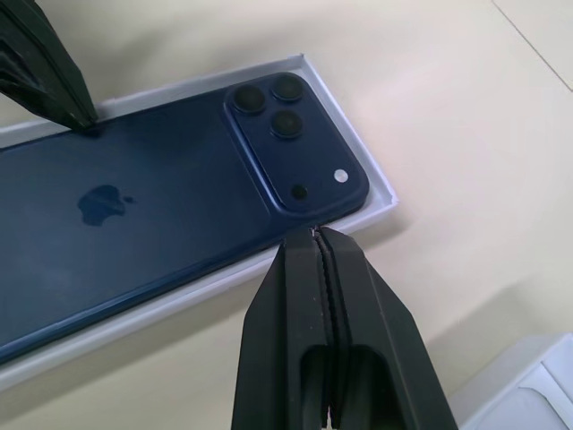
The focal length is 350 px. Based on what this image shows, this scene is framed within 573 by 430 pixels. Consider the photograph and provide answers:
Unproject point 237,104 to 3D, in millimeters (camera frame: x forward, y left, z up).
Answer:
(149, 19, 46)

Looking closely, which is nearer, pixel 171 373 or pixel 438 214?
pixel 171 373

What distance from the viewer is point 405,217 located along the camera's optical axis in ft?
0.540

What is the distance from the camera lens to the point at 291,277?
70mm

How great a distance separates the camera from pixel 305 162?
14.3 centimetres

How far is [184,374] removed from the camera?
0.123 meters

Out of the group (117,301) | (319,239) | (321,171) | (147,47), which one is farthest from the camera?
(147,47)

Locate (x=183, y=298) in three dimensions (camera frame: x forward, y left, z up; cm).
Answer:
(11.9, 3.3, -2.8)

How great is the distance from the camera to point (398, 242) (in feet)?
0.522

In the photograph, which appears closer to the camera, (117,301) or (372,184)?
(117,301)

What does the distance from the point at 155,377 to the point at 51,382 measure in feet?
0.108

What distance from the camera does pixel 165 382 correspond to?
0.122m

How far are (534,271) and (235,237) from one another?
141mm

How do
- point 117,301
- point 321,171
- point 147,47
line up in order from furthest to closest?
point 147,47, point 321,171, point 117,301

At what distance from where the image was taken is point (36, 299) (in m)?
0.107

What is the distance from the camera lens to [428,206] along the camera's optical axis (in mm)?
169

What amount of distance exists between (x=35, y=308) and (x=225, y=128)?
91 millimetres

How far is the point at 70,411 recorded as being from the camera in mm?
114

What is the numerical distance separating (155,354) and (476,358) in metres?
0.125

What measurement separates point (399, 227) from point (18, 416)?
0.518 ft

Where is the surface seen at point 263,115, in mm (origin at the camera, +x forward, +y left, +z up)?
(150, 8, 42)

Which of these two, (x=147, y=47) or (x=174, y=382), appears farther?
(x=147, y=47)

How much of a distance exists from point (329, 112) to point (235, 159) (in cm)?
6.3
